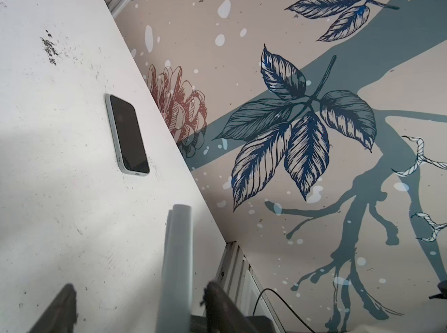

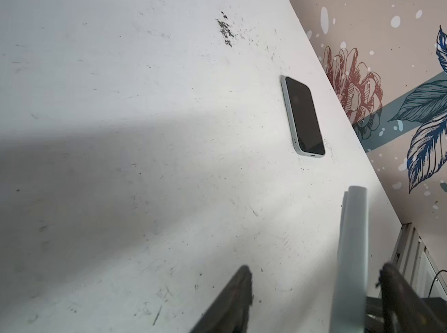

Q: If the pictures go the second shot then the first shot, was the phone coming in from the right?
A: Yes.
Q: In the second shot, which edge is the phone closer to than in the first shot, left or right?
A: Right.
